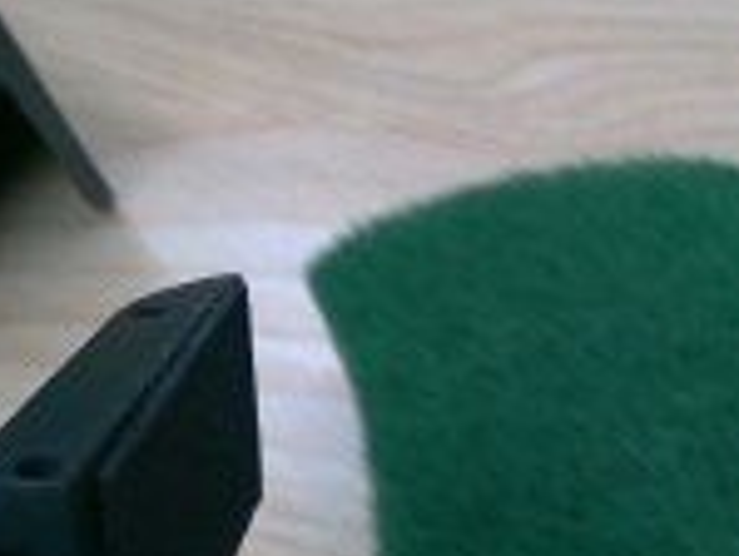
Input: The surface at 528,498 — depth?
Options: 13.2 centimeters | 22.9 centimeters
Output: 13.2 centimeters
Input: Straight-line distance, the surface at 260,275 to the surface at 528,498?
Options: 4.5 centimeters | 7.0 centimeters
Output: 7.0 centimeters
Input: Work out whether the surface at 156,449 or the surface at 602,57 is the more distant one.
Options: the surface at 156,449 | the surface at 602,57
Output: the surface at 602,57
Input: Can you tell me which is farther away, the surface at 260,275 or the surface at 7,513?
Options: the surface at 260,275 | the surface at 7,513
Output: the surface at 260,275
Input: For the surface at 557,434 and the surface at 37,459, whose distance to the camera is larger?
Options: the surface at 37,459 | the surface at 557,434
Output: the surface at 557,434
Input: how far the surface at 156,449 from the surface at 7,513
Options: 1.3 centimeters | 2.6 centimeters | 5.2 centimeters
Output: 1.3 centimeters
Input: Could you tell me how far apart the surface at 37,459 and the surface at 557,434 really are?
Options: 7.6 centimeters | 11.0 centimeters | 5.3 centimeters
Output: 7.6 centimeters
